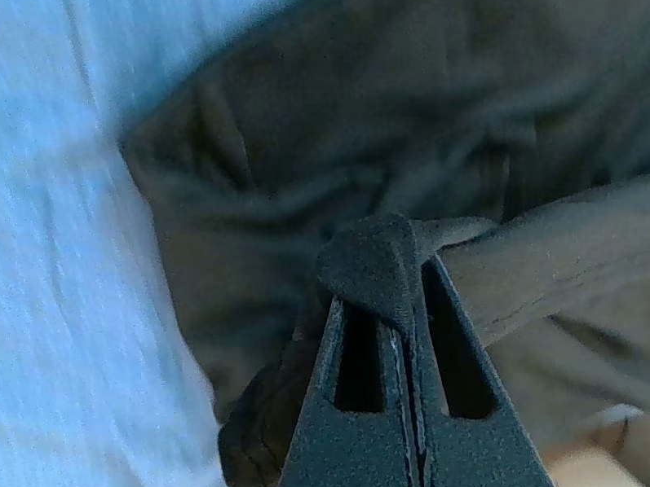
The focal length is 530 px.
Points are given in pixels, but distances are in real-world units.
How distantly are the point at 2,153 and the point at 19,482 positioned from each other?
5.76 inches

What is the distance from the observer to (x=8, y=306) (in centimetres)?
19.1

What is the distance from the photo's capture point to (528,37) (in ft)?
0.703

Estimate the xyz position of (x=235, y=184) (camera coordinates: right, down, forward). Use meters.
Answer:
(-0.034, -0.022, 0.203)

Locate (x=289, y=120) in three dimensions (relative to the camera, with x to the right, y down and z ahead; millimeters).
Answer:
(-13, -45, 200)

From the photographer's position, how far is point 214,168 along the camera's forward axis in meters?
0.198

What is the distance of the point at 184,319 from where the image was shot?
0.706 ft

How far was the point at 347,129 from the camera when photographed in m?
0.208

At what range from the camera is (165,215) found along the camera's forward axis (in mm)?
191

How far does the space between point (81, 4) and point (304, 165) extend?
8.9 cm

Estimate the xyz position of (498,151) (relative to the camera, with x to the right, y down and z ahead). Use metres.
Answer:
(0.075, -0.040, 0.230)

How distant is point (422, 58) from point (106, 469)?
0.224m

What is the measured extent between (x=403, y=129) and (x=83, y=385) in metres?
0.165

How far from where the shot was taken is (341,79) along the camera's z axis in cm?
20.0

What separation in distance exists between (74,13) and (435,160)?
0.454 feet

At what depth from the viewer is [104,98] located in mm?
175

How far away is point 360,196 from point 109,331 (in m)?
0.113

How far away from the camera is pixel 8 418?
209mm
